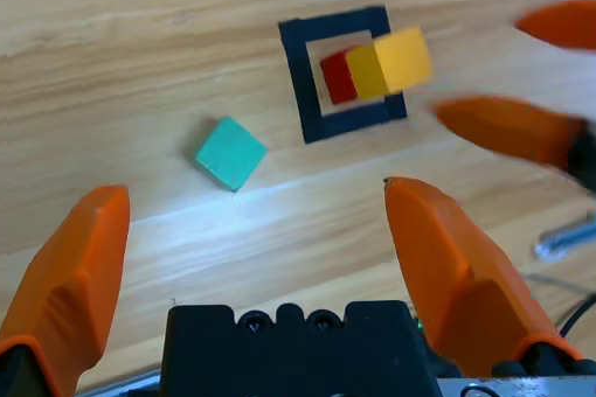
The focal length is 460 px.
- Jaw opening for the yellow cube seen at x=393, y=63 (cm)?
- 3.7 centimeters
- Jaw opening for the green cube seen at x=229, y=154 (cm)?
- 4.0 centimeters
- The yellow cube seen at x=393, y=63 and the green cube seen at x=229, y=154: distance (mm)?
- 129 millimeters
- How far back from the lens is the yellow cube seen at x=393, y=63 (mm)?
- 314 millimeters
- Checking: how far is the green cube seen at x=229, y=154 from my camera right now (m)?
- 0.328 meters
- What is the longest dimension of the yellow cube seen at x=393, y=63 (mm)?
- 54 millimeters
